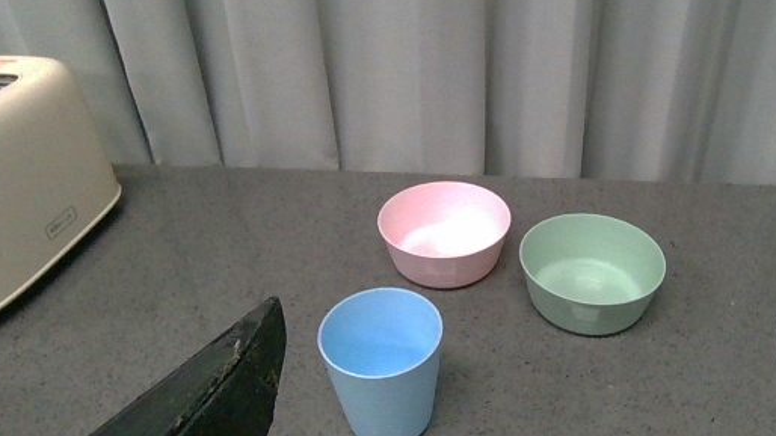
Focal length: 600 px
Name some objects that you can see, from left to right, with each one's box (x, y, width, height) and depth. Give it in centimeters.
1. pink bowl: [377, 181, 133, 107]; 60.1 cm
2. green bowl: [519, 213, 147, 122]; 54.8 cm

